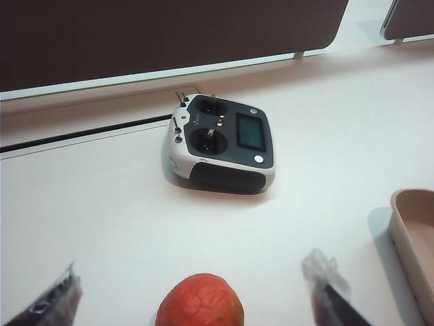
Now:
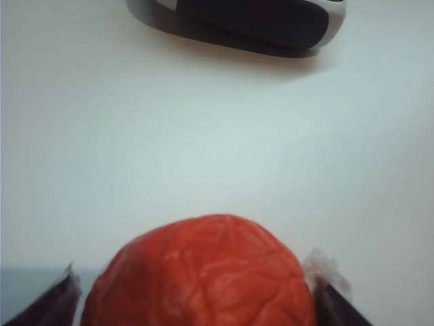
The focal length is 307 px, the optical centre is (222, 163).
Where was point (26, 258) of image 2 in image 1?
[123, 308]
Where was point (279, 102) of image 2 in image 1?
[243, 221]
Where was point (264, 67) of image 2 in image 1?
[235, 202]
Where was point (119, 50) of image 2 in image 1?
[159, 201]
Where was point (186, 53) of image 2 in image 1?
[193, 198]
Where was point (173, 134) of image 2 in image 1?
[188, 243]
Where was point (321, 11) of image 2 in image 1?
[260, 174]
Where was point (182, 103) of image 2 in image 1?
[192, 226]
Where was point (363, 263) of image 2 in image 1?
[286, 307]
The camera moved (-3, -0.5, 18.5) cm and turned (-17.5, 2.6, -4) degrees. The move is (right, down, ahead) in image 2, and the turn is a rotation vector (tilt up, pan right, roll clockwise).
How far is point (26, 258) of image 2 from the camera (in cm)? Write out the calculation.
Same point in image 1: (123, 308)
Lens distortion: small
With the camera's turn undone = (123, 308) rotated by (17.5, -2.6, 4) degrees = (110, 199)
Parallax in x = 110 − 26 = 84 px
Pixels from centre = 110 − 222 = -112 px
Depth = (focal length × move right − pixels from centre × move ahead) / parallax = (307 × (-3) − (-112) × 18.5) / 84 = (-921 − (-2072)) / 84 = 1151 / 84 = 13.7 cm
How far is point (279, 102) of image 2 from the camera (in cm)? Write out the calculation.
Same point in image 1: (243, 221)
Lens distortion: small
With the camera's turn undone = (243, 221) rotated by (17.5, -2.6, 4) degrees = (228, 127)
Parallax in x = 228 − 279 = -51 px
Pixels from centre = 228 − 222 = 6 px
Depth = (focal length × move right − pixels from centre × move ahead) / parallax = (307 × (-3) − 6 × 18.5) / (-51) = (-921 − 111) / (-51) = -1032 / (-51) = 20.2 cm
